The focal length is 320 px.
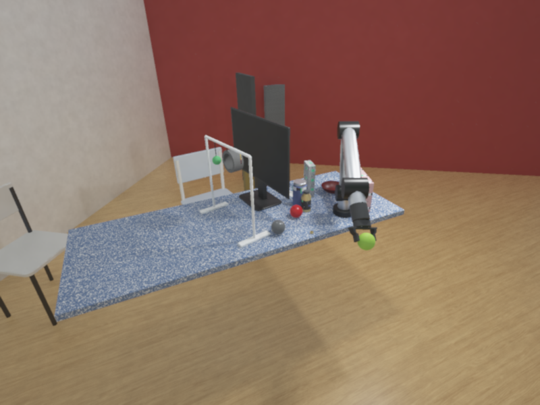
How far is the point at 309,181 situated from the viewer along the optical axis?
174.8cm

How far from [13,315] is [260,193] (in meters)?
2.00

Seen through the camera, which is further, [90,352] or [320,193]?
[90,352]

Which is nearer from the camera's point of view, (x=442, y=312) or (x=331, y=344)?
(x=331, y=344)

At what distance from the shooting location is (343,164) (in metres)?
1.53

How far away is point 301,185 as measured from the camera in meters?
1.63

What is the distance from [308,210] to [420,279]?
1392mm

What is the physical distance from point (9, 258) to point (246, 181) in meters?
1.78

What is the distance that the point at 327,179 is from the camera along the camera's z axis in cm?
201.6

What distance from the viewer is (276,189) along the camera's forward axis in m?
1.59

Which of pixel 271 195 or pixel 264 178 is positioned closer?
pixel 264 178

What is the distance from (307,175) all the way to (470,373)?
1440 mm

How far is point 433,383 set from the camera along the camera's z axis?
174.1 centimetres

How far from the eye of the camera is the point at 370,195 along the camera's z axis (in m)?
1.59

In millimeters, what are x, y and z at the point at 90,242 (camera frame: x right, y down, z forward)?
(-816, 183, 1450)

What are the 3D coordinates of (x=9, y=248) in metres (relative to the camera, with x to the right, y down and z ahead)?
(-1.770, 0.314, 2.161)

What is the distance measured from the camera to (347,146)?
1.38m
